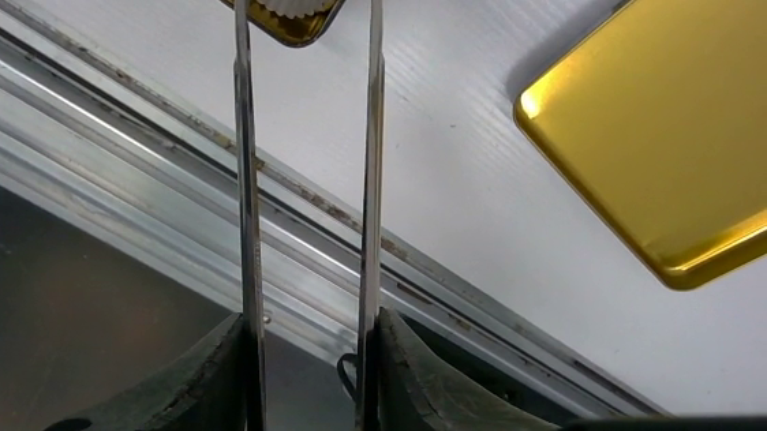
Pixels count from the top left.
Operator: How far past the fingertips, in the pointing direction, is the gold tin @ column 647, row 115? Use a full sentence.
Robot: In the pointing direction, the distance still to close between the jaws and the gold tin @ column 647, row 115 is 14.8cm.
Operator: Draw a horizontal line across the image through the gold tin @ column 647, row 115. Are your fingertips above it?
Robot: No.
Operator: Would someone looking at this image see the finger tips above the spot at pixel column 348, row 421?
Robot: Yes.
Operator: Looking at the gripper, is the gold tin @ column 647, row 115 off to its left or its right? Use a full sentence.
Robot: Relative to my fingers, the gold tin @ column 647, row 115 is on my right.
